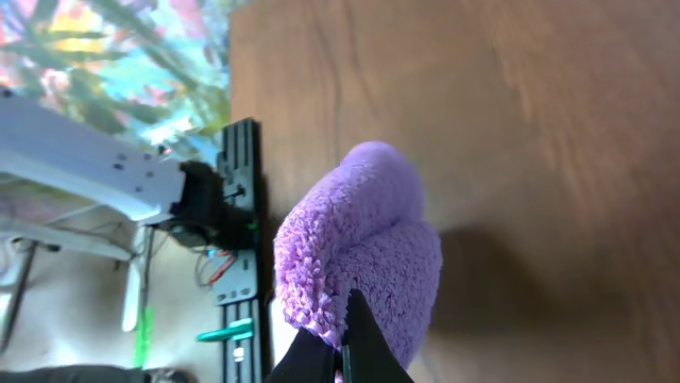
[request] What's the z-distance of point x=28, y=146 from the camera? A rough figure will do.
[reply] 26cm
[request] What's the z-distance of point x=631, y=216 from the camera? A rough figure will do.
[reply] 36cm
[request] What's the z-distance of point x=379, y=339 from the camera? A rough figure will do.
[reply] 7cm
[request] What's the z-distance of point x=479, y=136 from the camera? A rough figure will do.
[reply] 45cm
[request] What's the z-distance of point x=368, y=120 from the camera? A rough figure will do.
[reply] 52cm
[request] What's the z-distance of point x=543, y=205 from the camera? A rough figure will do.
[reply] 39cm
